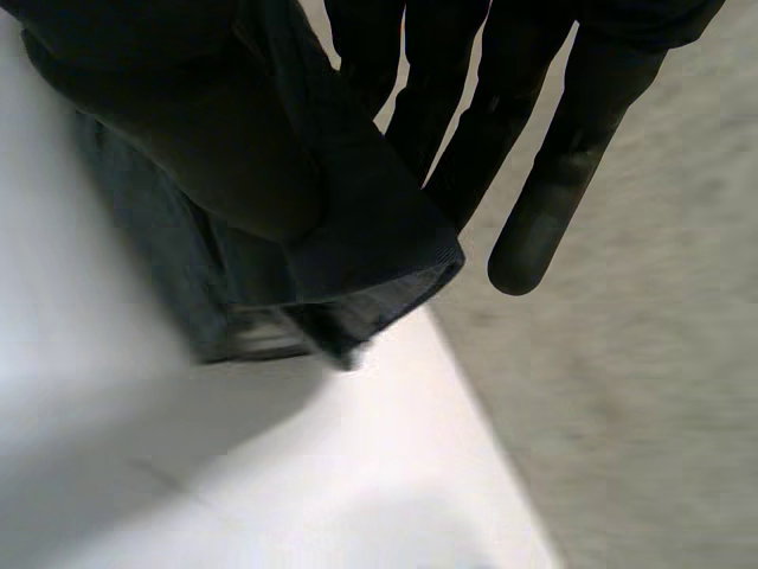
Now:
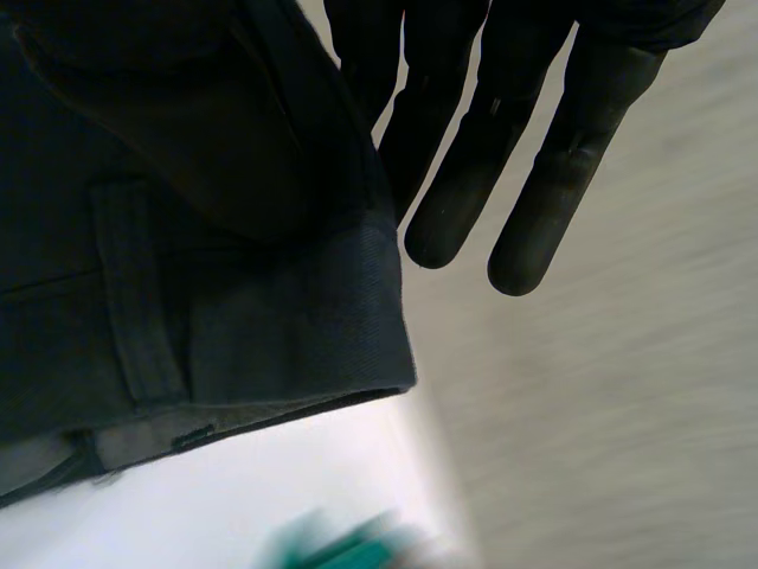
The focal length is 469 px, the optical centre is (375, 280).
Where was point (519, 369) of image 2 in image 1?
[596, 417]
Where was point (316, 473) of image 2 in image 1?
[430, 533]
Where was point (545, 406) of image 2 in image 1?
[628, 450]
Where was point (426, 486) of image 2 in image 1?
[529, 542]
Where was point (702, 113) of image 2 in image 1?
[715, 165]
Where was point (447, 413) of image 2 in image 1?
[535, 468]
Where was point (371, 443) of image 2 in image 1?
[471, 504]
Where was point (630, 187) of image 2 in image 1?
[664, 239]
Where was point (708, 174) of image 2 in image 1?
[735, 217]
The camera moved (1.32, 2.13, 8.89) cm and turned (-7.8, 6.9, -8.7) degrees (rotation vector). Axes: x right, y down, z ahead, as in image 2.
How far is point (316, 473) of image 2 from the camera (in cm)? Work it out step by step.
Match in image 1: (430, 533)
Lens distortion: small
With the camera's turn undone = (430, 533) rotated by (7.8, -6.9, 8.7) degrees = (340, 456)
Parallax in x = 340 - 316 = 24 px
Pixels from centre = 340 - 375 = -35 px
Depth = (focal length * move right - pixels from centre * move ahead) / parallax = (469 * 1.32 - (-35) * 8.89) / 24 = (619.08 - (-311.15)) / 24 = 930.23 / 24 = 38.8 cm
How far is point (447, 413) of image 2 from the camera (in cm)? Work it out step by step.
Match in image 1: (535, 468)
Lens distortion: small
With the camera's turn undone = (535, 468) rotated by (7.8, -6.9, 8.7) degrees = (446, 409)
Parallax in y = 409 - 413 = -4 px, too small to triangulate
Depth by eye ~ 62.7 cm
